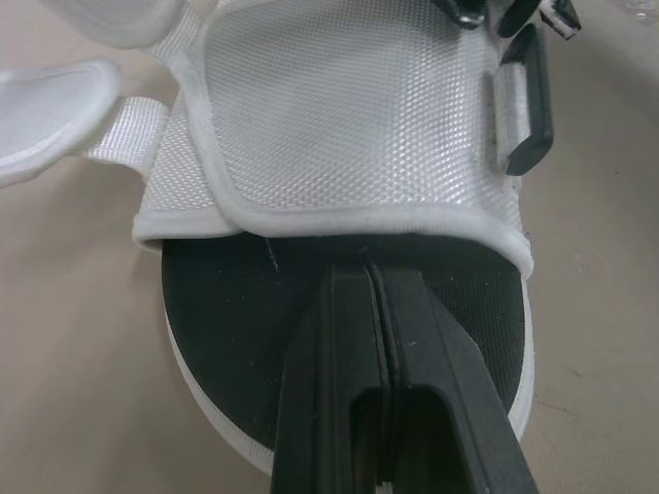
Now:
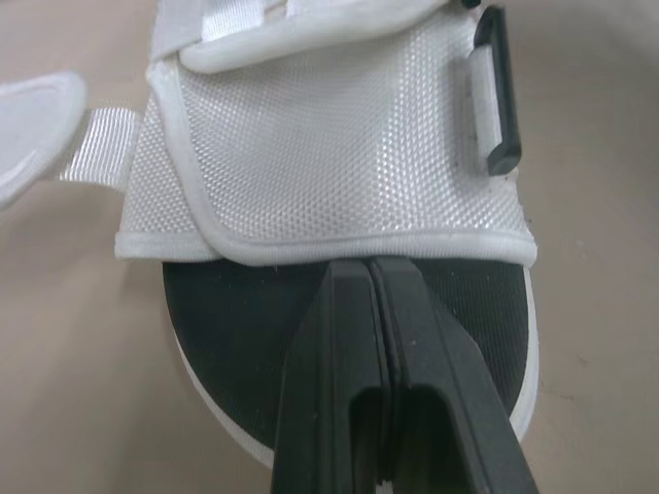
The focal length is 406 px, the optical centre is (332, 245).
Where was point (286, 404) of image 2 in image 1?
on the gripper
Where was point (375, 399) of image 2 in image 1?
on the gripper
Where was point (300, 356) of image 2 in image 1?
on the gripper
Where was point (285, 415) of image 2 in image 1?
on the gripper
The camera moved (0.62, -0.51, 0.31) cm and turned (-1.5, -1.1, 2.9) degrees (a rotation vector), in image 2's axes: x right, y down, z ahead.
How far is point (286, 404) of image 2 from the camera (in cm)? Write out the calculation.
Same point in image 1: it moves with the camera, so can't triangulate
Estimated depth ~ 5.7 cm
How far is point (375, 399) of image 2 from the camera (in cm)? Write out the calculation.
Same point in image 1: it moves with the camera, so can't triangulate
Estimated depth ~ 5.7 cm
